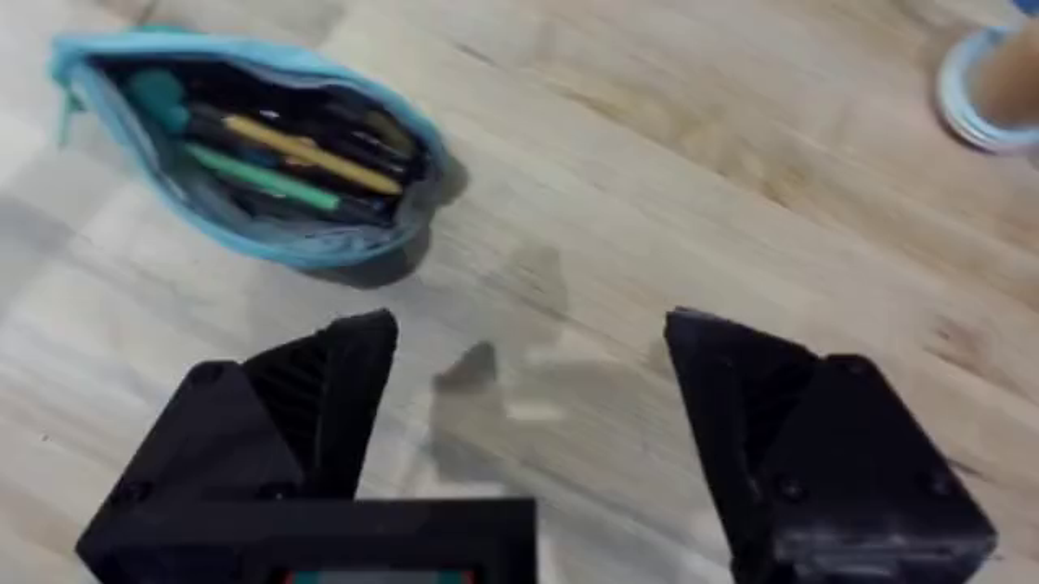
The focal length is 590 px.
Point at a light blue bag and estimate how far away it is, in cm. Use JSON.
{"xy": [304, 244], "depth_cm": 31.1}
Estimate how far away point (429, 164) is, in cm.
34.8
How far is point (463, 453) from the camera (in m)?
0.371
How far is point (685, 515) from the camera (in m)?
0.368
